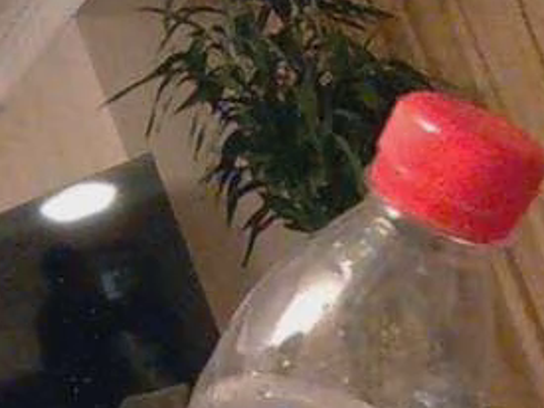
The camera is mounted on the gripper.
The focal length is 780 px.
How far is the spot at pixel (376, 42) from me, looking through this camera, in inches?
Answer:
Somewhere near 112 inches.
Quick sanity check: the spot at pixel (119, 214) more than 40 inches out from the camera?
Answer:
yes
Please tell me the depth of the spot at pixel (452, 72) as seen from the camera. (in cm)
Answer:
It's roughly 265 centimeters from the lens.
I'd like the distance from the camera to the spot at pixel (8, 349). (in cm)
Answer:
About 257 centimeters from the camera.
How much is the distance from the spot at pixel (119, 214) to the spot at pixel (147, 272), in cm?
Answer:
21 centimeters
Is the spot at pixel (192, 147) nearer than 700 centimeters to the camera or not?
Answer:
yes
